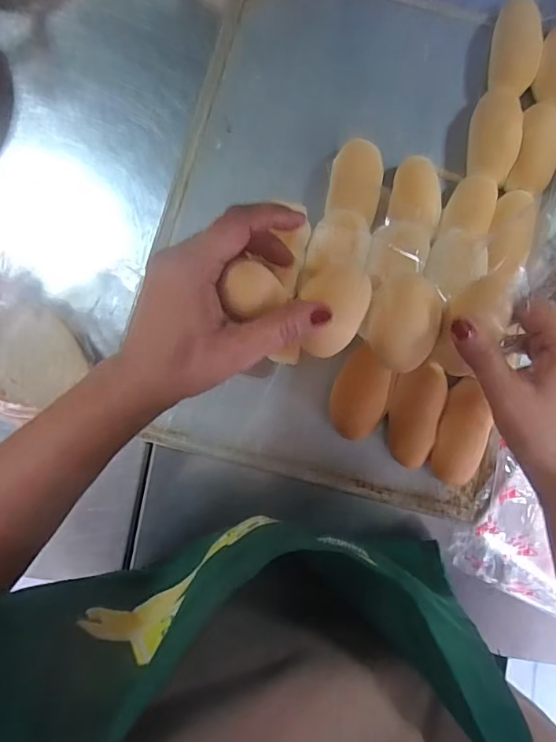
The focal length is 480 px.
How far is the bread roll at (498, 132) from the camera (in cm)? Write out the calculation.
Edges: (502, 89), (487, 177)
Real size: about 7.9 cm
Apparent size = sqrt((502 - 487)^2 + (177 - 89)^2) = 89 px
Distance from the camera = focal length * real size / apparent size = 480 * 7.9 / 89 = 42.6 cm
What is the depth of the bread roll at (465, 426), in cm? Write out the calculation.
Edges: (473, 379), (443, 483)
Real size: about 9.0 cm
Apparent size = sqrt((473 - 443)^2 + (483 - 379)^2) = 108 px
Distance from the camera = focal length * real size / apparent size = 480 * 9.0 / 108 = 40.0 cm
